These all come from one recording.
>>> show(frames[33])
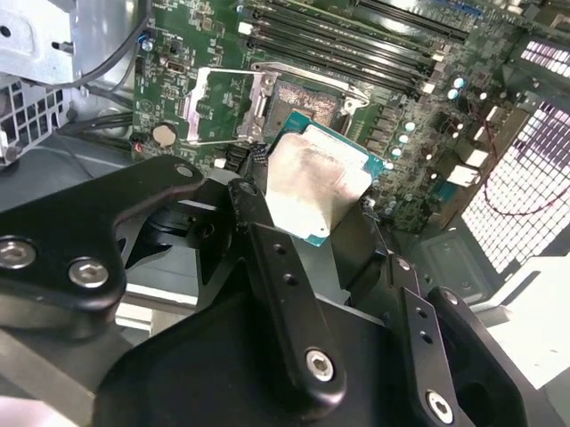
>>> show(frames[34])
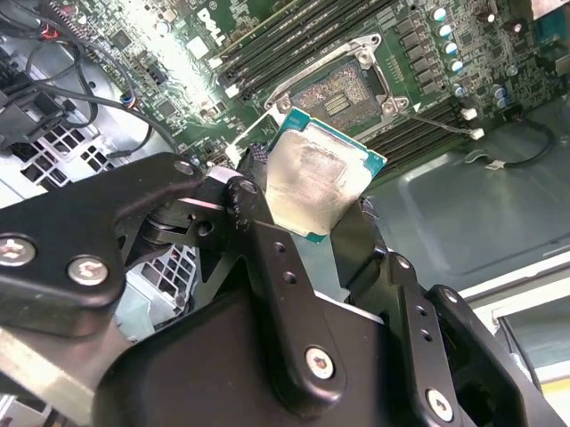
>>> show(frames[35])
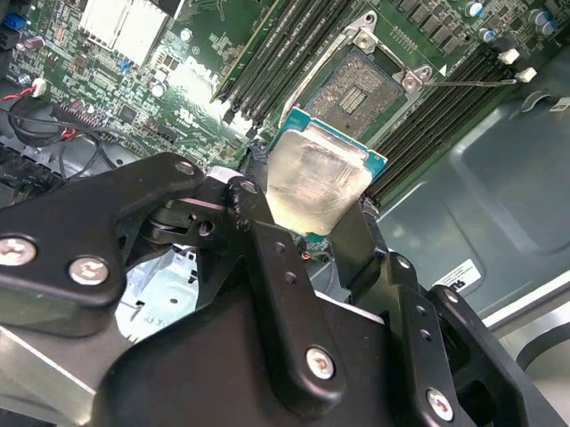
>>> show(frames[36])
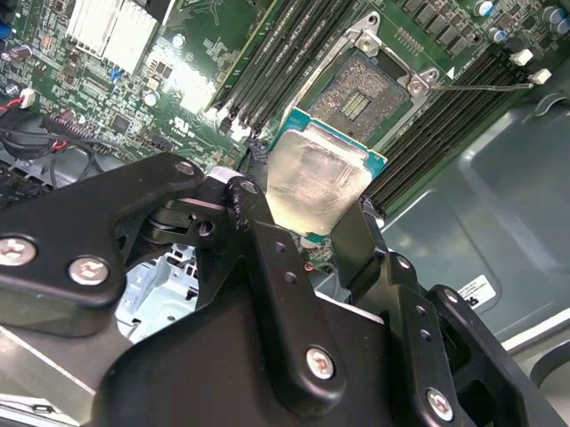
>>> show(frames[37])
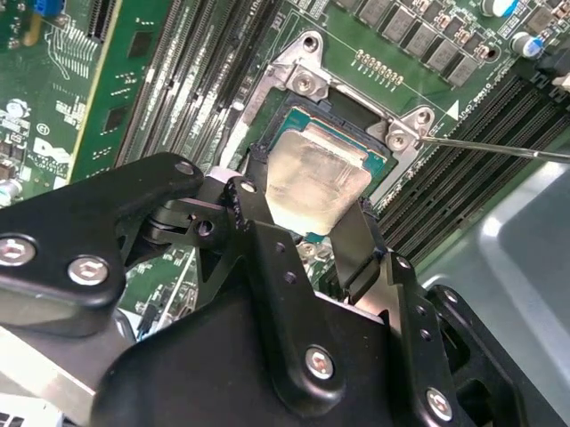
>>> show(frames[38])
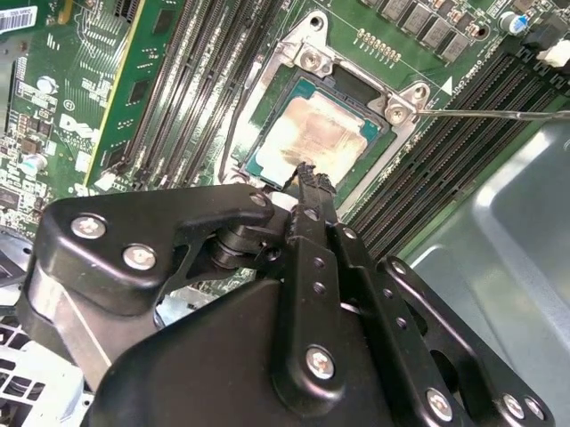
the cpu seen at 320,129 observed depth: 16.3 centimeters
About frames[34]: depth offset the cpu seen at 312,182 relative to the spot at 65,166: -13.9 centimeters
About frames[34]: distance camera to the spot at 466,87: 27.9 centimeters
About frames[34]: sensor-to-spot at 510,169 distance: 26.5 centimeters
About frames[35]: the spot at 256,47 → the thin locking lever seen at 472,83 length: 15.3 centimeters
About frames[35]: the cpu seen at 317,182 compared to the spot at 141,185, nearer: The spot at 141,185
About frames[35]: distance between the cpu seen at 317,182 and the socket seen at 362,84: 14.3 centimeters
